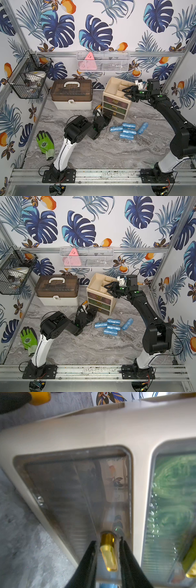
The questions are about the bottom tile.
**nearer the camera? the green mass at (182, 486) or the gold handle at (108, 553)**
The green mass

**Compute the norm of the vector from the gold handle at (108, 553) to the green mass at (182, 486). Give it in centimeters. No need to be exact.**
7 cm

